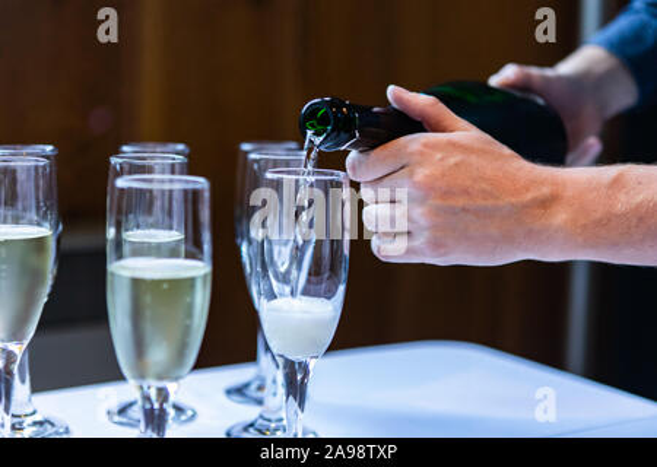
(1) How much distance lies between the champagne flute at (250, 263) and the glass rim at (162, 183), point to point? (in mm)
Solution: 222 mm
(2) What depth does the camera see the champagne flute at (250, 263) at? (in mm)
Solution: 922 mm
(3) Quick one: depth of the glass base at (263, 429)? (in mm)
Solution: 891 mm
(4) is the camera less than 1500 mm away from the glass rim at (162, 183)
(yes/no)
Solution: Yes
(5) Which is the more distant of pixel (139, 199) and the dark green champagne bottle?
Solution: The dark green champagne bottle
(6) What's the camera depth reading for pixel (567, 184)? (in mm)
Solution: 879 mm
